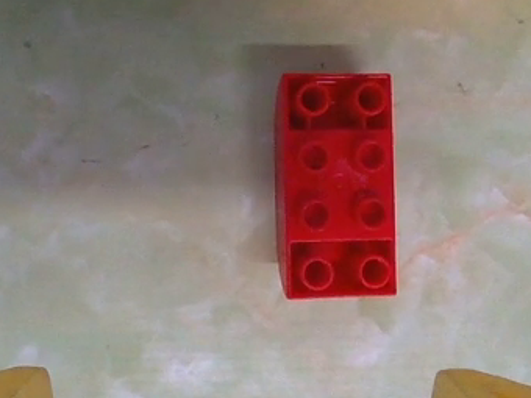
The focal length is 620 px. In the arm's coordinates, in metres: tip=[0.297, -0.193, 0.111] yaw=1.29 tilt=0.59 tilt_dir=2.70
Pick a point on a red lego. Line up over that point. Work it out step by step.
Red lego: pixel (338, 183)
Spot straight below the gripper: (209, 288)
Error right in the picture ≈ 0.035 m
Error up in the picture ≈ 0.032 m
Picture right, in the arm's axes = (cos(yaw), sin(yaw)) = (cos(1.29), sin(1.29)) = (0.277, 0.961)
Picture up, in the arm's axes = (-sin(yaw), cos(yaw)) = (-0.961, 0.277)
Move = error right × picture right + error up × picture up = 0.035 × (0.277, 0.961) + 0.032 × (-0.961, 0.277) = (-0.021, 0.042) m
Goal = tip + move = (0.297, -0.193) + (-0.021, 0.042) = (0.276, -0.151) m
Length of the move = √((-0.021)² + 0.042²) = 0.047 m
Lined up to begin with (within 0.02 m)? 0.047 ≥ 0.02, so no
